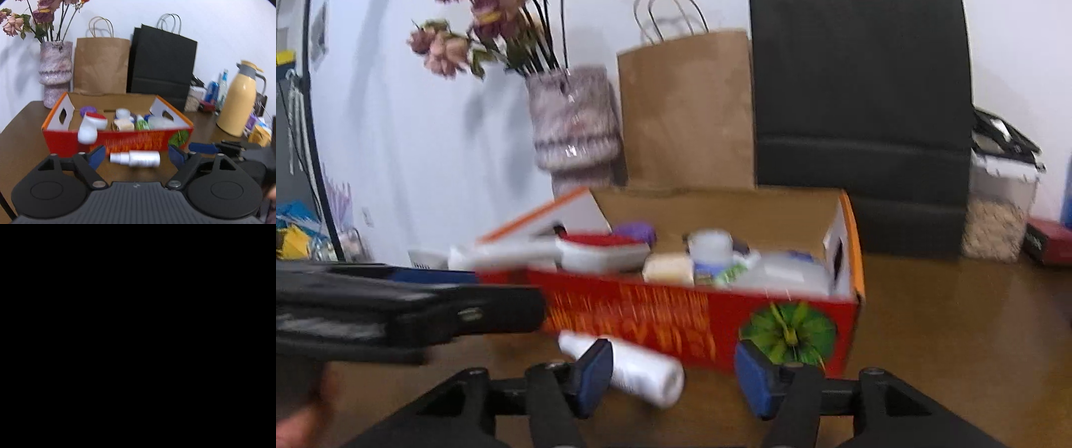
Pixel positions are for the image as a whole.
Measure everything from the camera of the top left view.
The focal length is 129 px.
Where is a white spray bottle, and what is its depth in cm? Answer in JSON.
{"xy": [136, 158], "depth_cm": 23.1}
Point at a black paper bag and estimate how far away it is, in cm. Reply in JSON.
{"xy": [162, 65], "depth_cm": 44.1}
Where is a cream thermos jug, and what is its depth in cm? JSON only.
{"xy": [239, 100], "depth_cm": 37.6}
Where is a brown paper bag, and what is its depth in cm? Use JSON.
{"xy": [101, 65], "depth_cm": 42.4}
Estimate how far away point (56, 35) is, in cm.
36.5
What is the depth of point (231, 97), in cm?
41.2
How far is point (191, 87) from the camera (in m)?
0.511
